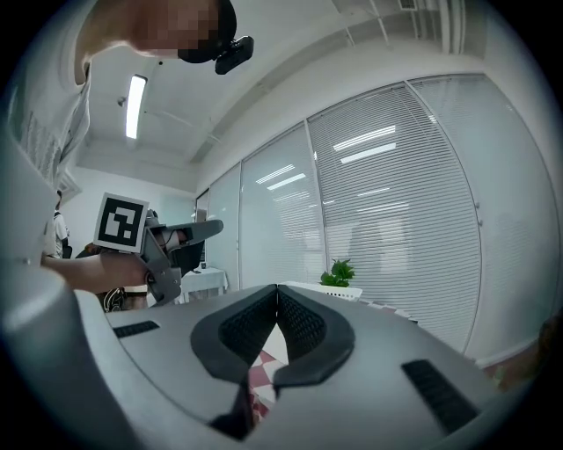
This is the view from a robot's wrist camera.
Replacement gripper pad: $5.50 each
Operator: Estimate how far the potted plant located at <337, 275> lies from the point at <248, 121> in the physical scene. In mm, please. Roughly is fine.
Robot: ~2612 mm.
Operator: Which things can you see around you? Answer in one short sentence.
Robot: I can see a person, a gripper with a square black-and-white marker, a green plant, a white basket, window blinds and a ceiling light.
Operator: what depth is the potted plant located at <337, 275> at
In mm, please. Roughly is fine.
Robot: ~724 mm.
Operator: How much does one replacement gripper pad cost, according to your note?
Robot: $5.50
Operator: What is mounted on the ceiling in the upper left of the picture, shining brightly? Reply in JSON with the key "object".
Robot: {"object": "ceiling light"}
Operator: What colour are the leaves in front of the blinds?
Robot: The leaves are green.
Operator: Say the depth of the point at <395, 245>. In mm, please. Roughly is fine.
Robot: ~681 mm.
